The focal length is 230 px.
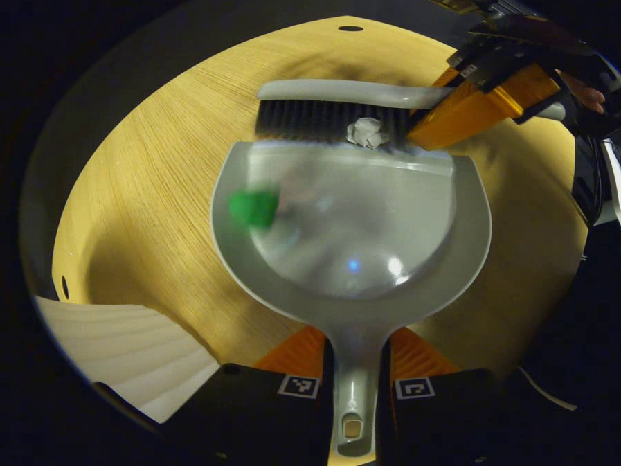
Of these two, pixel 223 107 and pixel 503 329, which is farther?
pixel 223 107

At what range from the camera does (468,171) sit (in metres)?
0.138

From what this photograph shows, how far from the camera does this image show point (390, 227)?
157 mm

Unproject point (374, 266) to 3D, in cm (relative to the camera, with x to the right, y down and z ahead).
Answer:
(4.6, 2.8, 15.3)

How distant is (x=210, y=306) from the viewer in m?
0.175

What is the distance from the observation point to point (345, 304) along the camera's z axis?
14.2cm

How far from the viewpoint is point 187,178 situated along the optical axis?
18.8 centimetres

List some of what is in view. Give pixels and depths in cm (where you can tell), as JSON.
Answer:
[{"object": "green scrap", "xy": [253, 208]}, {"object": "wooden desktop", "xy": [139, 207]}, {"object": "white ribbed garbage bin", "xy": [118, 352]}, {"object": "grey dustpan", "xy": [354, 228], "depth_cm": 16.0}, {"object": "crumpled white paper ball", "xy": [367, 132], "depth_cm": 14.5}, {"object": "small broom", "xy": [333, 110], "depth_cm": 14.8}]

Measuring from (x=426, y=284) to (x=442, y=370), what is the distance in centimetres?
8.0

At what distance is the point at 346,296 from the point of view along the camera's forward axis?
5.88 inches

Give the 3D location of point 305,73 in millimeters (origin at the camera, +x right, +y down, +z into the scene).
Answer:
(-18, -213, 198)

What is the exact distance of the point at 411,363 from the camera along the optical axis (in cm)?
7.8

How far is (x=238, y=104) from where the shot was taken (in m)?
0.197

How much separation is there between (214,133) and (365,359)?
0.814ft

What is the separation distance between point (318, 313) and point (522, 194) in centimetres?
24.7

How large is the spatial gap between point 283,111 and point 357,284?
16.5cm
